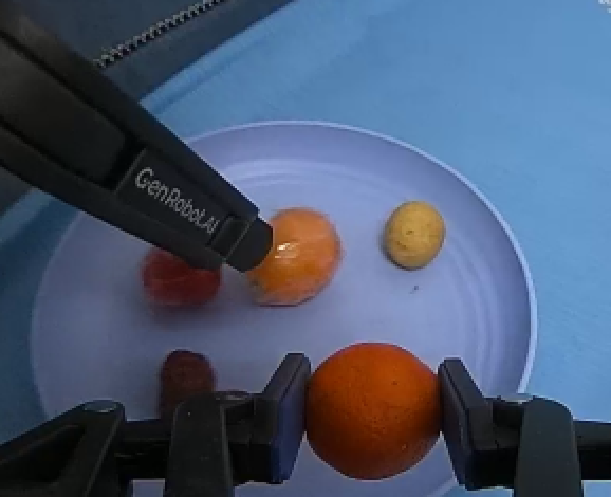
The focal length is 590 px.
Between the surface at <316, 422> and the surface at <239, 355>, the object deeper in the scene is the surface at <239, 355>.
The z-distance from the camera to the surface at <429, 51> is 384 mm.
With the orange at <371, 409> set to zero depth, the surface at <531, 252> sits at 153 mm.
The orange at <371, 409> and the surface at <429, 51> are 320 mm apart.
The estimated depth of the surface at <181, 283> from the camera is 240 mm.
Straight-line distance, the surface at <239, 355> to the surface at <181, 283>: 38 mm.
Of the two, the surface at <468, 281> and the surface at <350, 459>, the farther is the surface at <468, 281>.
